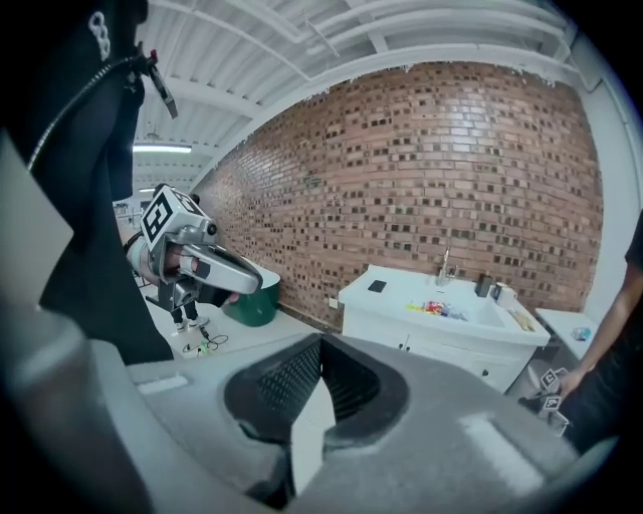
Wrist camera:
**Question:** What is the distance between the camera and pixel (x=262, y=263)?
(1) 1.5 feet (2) 6.3 feet (3) 13.1 feet (4) 3.1 feet
**Answer:** (2)

**Question:** How far into the scene is pixel (x=288, y=297), counting from the camera?
(1) 3.5 feet (2) 5.7 feet
**Answer:** (2)

**Question:** How far apart are pixel (x=288, y=297) and pixel (x=430, y=312) in real space, point to point?
(1) 9.5 feet (2) 4.8 feet
**Answer:** (2)

**Question:** From where this photo was taken, how far away is pixel (x=418, y=282)?
(1) 2.9 feet (2) 4.3 feet
**Answer:** (1)

**Question:** Along the viewing direction, how far away is pixel (x=236, y=354)?
(1) 0.1 feet (2) 0.2 feet
**Answer:** (2)

